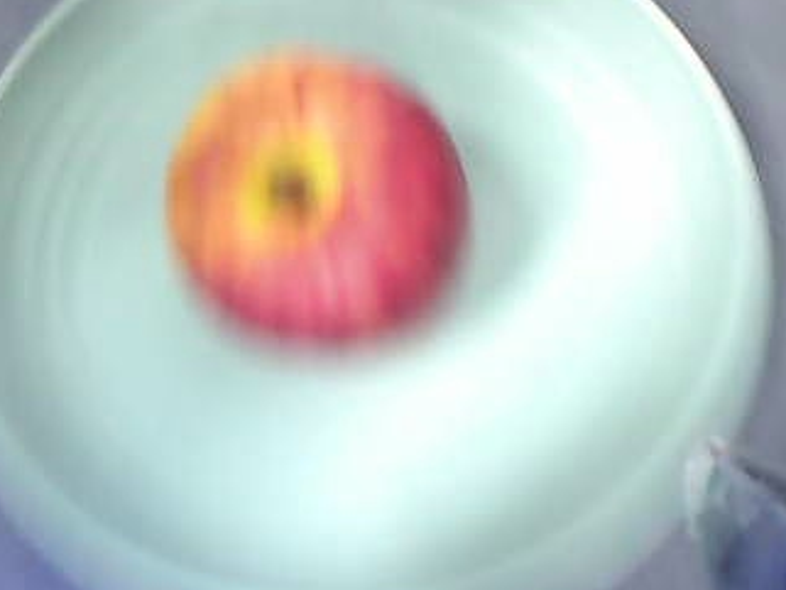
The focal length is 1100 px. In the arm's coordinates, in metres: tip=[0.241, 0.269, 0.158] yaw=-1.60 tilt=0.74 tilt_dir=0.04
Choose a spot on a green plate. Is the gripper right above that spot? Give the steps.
Green plate: at (405, 503)
Spot straight below the gripper: (349, 572)
Offset right in the picture ~ 0.014 m
Offset up in the picture ~ 0.016 m
Picture right, in the arm's axes = (cos(yaw), sin(yaw)) = (cos(-1.60), sin(-1.60)) = (-0.029, -1.000)
Picture up, in the arm's axes = (-sin(yaw), cos(yaw)) = (1.000, -0.029)
Move = offset right * picture right + offset up * picture up = 0.014 * (-0.029, -1.000) + 0.016 * (1.000, -0.029) = (0.016, -0.014) m
Target = tip + move = (0.241, 0.269) + (0.016, -0.014) = (0.257, 0.255) m
Length of the move = sqrt(0.016**2 + (-0.014)**2) = 0.021 m
Lined up (within 0.02 m)? 0.021 >= 0.02, so no
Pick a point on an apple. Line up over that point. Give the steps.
Apple: at (317, 187)
Spot straight below the gripper: (349, 572)
Offset right in the picture ~ -0.005 m
Offset up in the picture ~ 0.072 m
Picture right, in the arm's axes = (cos(yaw), sin(yaw)) = (cos(-1.60), sin(-1.60)) = (-0.029, -1.000)
Picture up, in the arm's axes = (-sin(yaw), cos(yaw)) = (1.000, -0.029)
Move = offset right * picture right + offset up * picture up = -0.005 * (-0.029, -1.000) + 0.072 * (1.000, -0.029) = (0.072, 0.003) m
Target = tip + move = (0.241, 0.269) + (0.072, 0.003) = (0.313, 0.272) m
Length of the move = sqrt(0.072**2 + 0.003**2) = 0.072 m
Lined up already (within 0.02 m)? 0.072 >= 0.02, so no
